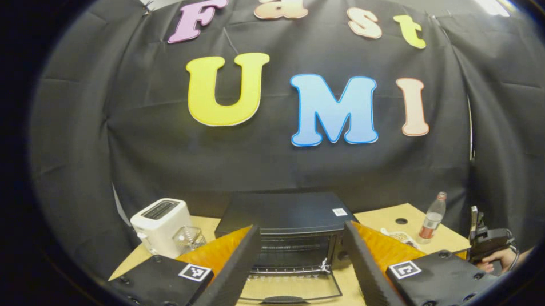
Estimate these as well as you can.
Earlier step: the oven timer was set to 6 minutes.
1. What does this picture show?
A wide-angle view past two gripper fingers shows a black oven between a white toaster and a bottle, with colorful letters on a black curtain behind them.
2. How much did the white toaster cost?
The photo doesn't show a price, so I can't tell what it cost.
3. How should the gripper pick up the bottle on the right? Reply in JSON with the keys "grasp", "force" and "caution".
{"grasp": "close the jaws around the sides of the body", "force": "gentle", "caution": "keep it upright in case it is open or holds liquid"}
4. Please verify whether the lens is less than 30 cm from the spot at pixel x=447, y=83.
nope
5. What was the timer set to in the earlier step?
It was set to 6 minutes.
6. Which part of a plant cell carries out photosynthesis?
Photosynthesis takes place in the chloroplasts.
